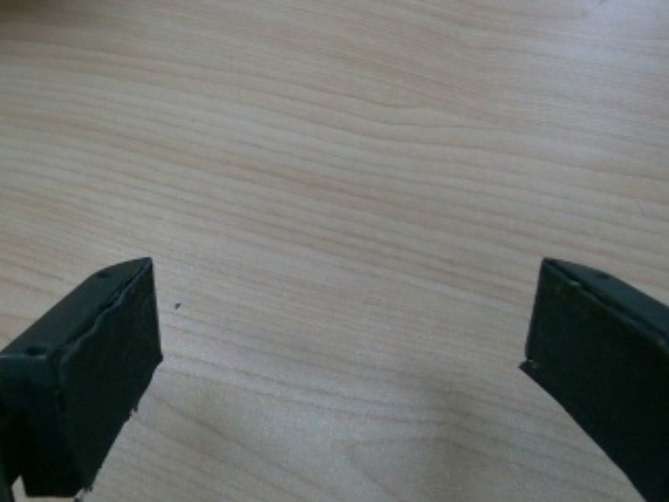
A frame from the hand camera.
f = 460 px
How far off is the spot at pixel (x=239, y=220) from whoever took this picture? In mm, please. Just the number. 146
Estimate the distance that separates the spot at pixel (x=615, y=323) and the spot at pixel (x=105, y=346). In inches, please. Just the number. 3.1
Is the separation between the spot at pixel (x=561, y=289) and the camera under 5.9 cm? no
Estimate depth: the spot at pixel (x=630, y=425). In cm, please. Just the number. 7.0
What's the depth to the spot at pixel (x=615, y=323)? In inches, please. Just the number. 2.8
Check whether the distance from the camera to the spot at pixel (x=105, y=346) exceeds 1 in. yes
